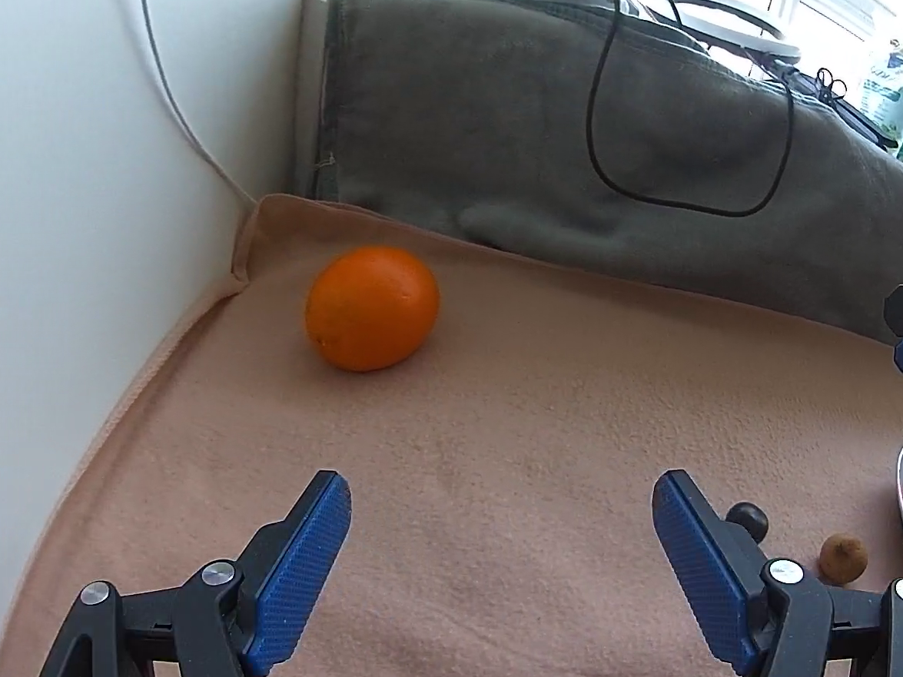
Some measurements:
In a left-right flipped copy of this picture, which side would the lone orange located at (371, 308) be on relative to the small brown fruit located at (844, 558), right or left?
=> right
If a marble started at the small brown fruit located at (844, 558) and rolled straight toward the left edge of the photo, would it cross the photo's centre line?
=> yes
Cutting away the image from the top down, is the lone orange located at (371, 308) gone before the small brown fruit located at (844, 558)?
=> yes
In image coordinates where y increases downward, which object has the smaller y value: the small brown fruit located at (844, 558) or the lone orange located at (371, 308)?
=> the lone orange
